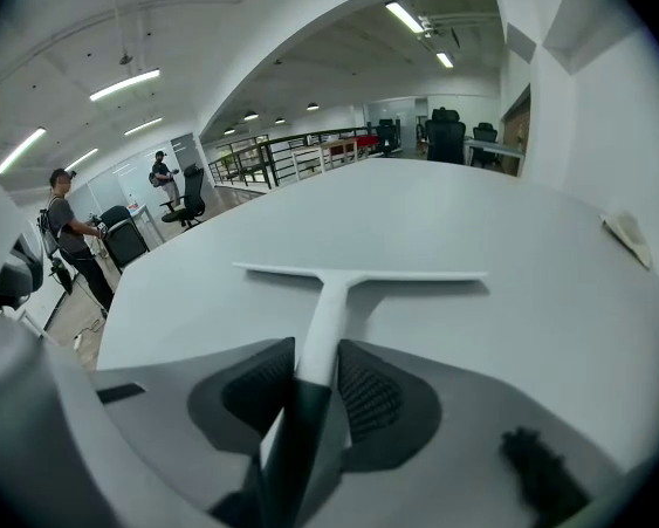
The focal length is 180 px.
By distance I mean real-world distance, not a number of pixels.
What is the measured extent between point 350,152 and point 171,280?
183.24 inches

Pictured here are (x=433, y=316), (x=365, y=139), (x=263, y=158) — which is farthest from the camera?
(x=365, y=139)

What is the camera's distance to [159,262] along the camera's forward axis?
0.848ft

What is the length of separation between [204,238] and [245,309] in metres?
0.25

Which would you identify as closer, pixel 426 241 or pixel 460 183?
pixel 426 241

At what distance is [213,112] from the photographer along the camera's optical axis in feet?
9.61

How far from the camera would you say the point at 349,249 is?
0.673 feet

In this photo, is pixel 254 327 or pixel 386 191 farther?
pixel 386 191

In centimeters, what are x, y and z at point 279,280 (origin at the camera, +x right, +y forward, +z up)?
(-5.2, 17.8, -1.7)

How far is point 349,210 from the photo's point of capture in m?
0.29

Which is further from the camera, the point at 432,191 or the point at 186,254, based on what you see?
the point at 432,191

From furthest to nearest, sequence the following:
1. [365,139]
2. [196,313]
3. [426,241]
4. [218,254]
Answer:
[365,139] > [218,254] > [426,241] > [196,313]

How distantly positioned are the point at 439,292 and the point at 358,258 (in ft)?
0.28

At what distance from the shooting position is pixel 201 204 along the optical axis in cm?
214.7

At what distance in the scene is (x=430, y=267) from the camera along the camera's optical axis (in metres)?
0.16

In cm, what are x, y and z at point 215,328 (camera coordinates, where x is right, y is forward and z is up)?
(-10.2, 13.8, -6.0)

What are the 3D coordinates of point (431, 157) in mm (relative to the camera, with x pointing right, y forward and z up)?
(1276, 1806, 1289)

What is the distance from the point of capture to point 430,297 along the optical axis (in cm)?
13.6

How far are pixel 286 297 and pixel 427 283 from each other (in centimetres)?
12.8

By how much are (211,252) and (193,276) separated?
61mm

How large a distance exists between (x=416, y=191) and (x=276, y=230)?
29.2cm

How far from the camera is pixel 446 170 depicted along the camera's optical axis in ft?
1.54

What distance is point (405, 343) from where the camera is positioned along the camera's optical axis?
0.364 ft
